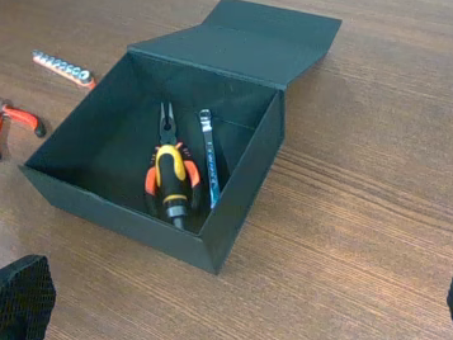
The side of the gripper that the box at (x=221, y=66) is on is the left.
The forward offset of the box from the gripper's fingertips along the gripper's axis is 37 cm.
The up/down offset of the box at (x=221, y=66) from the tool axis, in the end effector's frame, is 6 cm down.
